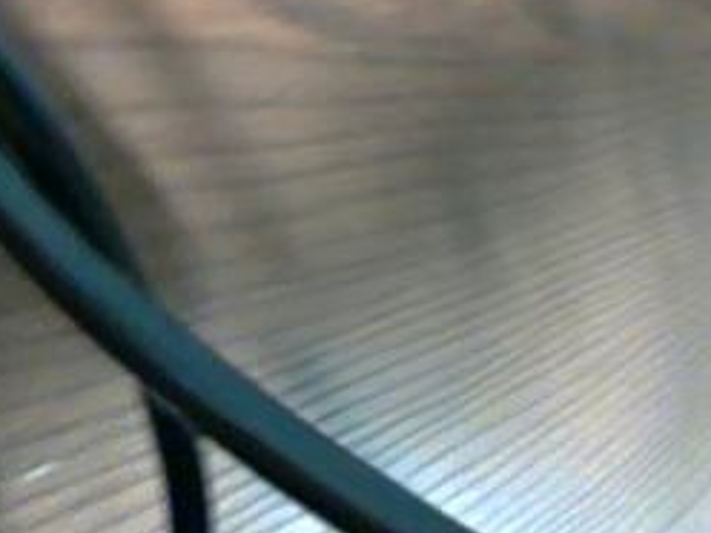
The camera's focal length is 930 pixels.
Weighing the surface at (666, 70) against the surface at (411, 101) for camera distance, the nearer is the surface at (411, 101).
Weighing the surface at (10, 118) against the surface at (336, 233) for camera distance, the nearer is the surface at (10, 118).
Weighing the surface at (640, 348) against the surface at (144, 44) for camera distance, the nearer is the surface at (144, 44).
Straight-line distance, the surface at (144, 44) to the surface at (666, 70): 0.22m.
The estimated depth of the surface at (614, 262) from the camera is 0.27m.
The direct distance between the surface at (640, 348) and the surface at (411, 101) works out to 0.16m.
